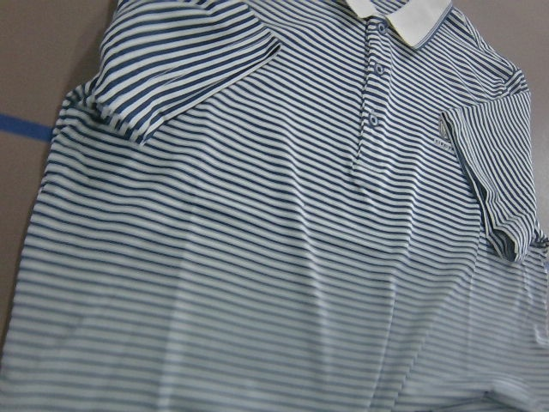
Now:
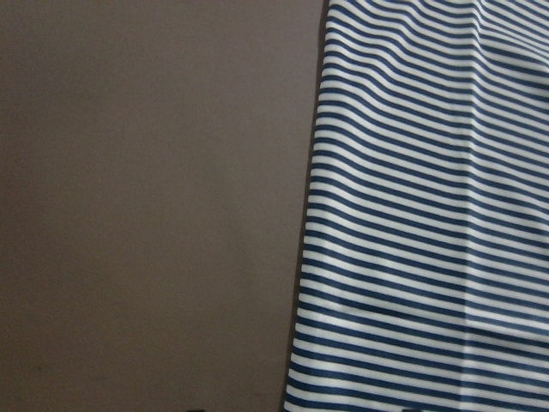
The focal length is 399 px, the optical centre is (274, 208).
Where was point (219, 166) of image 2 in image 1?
out of view
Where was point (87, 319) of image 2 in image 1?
out of view
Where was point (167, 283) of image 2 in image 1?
out of view
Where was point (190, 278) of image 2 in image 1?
out of view
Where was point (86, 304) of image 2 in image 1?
out of view
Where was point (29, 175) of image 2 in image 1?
out of view
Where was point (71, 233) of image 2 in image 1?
out of view
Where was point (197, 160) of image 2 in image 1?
out of view
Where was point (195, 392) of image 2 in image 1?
out of view
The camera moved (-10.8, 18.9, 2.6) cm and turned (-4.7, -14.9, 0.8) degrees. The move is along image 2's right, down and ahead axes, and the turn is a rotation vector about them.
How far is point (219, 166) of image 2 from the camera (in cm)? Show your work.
Same point in image 1: out of view, so can't triangulate
Depth: about 17.6 cm
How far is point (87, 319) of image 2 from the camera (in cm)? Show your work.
Same point in image 1: out of view, so can't triangulate
Depth: about 15.6 cm
